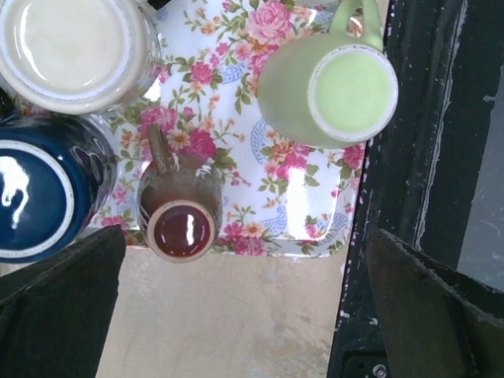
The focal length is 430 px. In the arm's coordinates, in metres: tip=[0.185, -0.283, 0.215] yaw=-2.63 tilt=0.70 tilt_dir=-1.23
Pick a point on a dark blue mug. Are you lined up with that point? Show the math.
Dark blue mug: pixel (25, 180)
Where the gripper would land if lowered vertically: (219, 157)
Error right in the picture: about -0.113 m
Error up in the picture: about 0.001 m
Picture right, in the arm's axes = (cos(yaw), sin(yaw)) = (cos(-2.63), sin(-2.63)) = (-0.872, -0.490)
Picture up, in the arm's axes = (-sin(yaw), cos(yaw)) = (0.490, -0.872)
Move = error right * picture right + error up * picture up = -0.113 * (-0.872, -0.490) + 0.001 * (0.490, -0.872) = (0.099, 0.054) m
Target = tip + move = (0.185, -0.283) + (0.099, 0.054) = (0.284, -0.229) m
Distance to move = sqrt(0.099^2 + 0.054^2) = 0.113 m
Lined up (within 0.02 m)? 0.113 >= 0.02, so no
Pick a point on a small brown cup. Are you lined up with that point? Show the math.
Small brown cup: pixel (179, 192)
Where the gripper would land if lowered vertically: (219, 157)
Error right in the picture: about -0.029 m
Error up in the picture: about -0.011 m
Picture right, in the arm's axes = (cos(yaw), sin(yaw)) = (cos(-2.63), sin(-2.63)) = (-0.872, -0.490)
Picture up, in the arm's axes = (-sin(yaw), cos(yaw)) = (0.490, -0.872)
Move = error right * picture right + error up * picture up = -0.029 * (-0.872, -0.490) + (-0.011) * (0.490, -0.872) = (0.020, 0.024) m
Target = tip + move = (0.185, -0.283) + (0.020, 0.024) = (0.205, -0.259) m
Distance to move = sqrt(0.020^2 + 0.024^2) = 0.031 m
Lined up (within 0.02 m)? 0.031 >= 0.02, so no
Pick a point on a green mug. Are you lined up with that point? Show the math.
Green mug: pixel (327, 91)
Where the gripper would land if lowered vertically: (219, 157)
Error right in the picture: about 0.057 m
Error up in the picture: about 0.052 m
Picture right, in the arm's axes = (cos(yaw), sin(yaw)) = (cos(-2.63), sin(-2.63)) = (-0.872, -0.490)
Picture up, in the arm's axes = (-sin(yaw), cos(yaw)) = (0.490, -0.872)
Move = error right * picture right + error up * picture up = 0.057 * (-0.872, -0.490) + 0.052 * (0.490, -0.872) = (-0.024, -0.073) m
Target = tip + move = (0.185, -0.283) + (-0.024, -0.073) = (0.161, -0.356) m
Distance to move = sqrt((-0.024)^2 + (-0.073)^2) = 0.077 m
Lined up (within 0.02 m)? 0.077 >= 0.02, so no
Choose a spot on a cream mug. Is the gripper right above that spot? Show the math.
Cream mug: pixel (74, 41)
Where the gripper would land if lowered vertically: (219, 157)
Error right in the picture: about -0.083 m
Error up in the picture: about 0.077 m
Picture right, in the arm's axes = (cos(yaw), sin(yaw)) = (cos(-2.63), sin(-2.63)) = (-0.872, -0.490)
Picture up, in the arm's axes = (-sin(yaw), cos(yaw)) = (0.490, -0.872)
Move = error right * picture right + error up * picture up = -0.083 * (-0.872, -0.490) + 0.077 * (0.490, -0.872) = (0.110, -0.026) m
Target = tip + move = (0.185, -0.283) + (0.110, -0.026) = (0.295, -0.309) m
Distance to move = sqrt(0.110^2 + (-0.026)^2) = 0.113 m
Lined up (within 0.02 m)? 0.113 >= 0.02, so no
